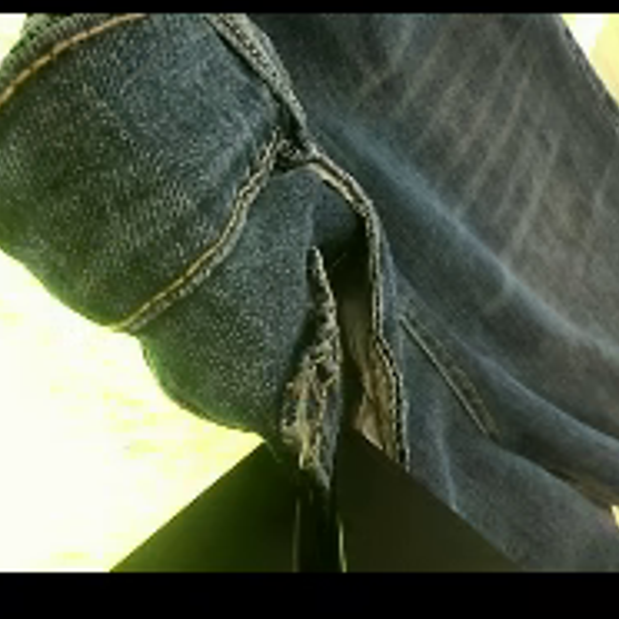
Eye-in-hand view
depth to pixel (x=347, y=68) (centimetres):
35
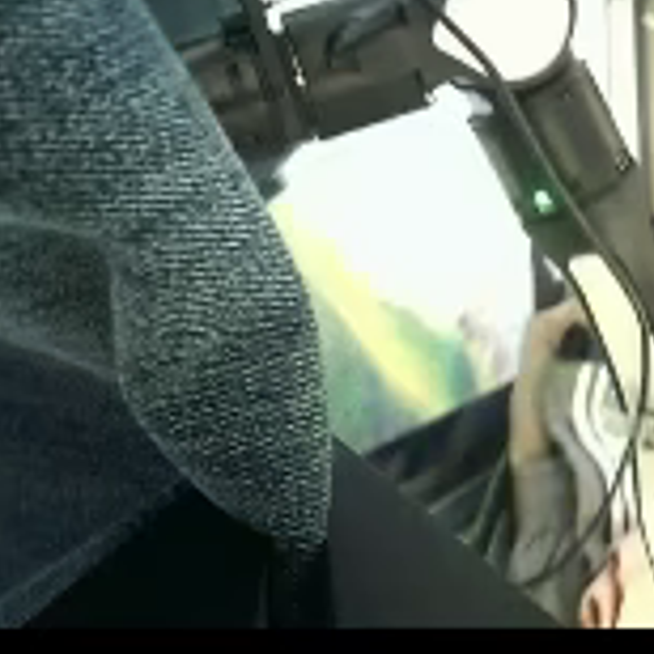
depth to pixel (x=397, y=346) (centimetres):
76
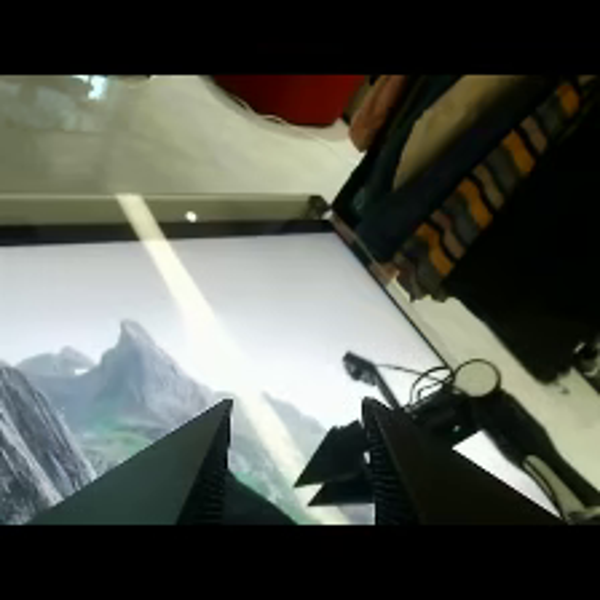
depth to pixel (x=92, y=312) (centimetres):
89
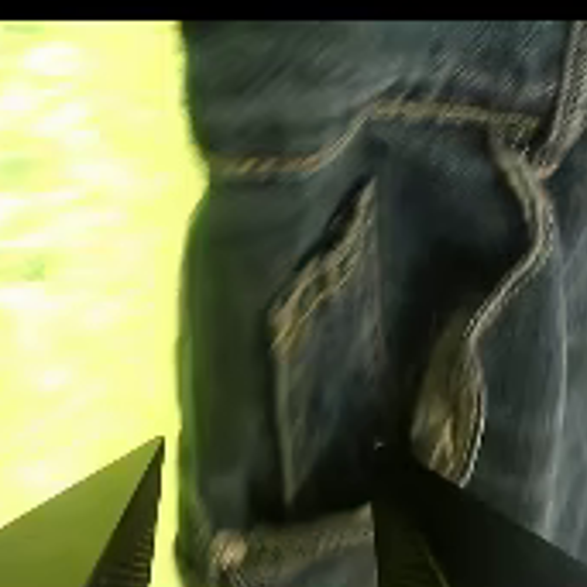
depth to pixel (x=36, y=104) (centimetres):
13
